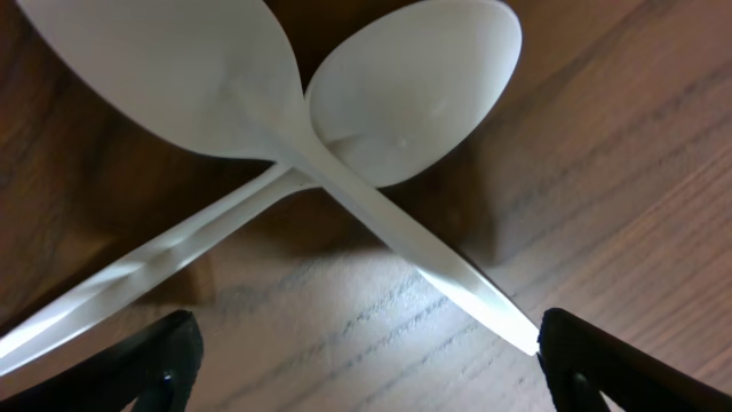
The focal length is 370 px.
Query: Before grasping, the arm should get the white handle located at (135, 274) into the image centre. Should the camera yaw right or left?
A) right
B) left
Result: B
Query: When packing items in order from the camera's right side to its left side, would the gripper be packed after the white handle?
A) yes
B) no
Result: B
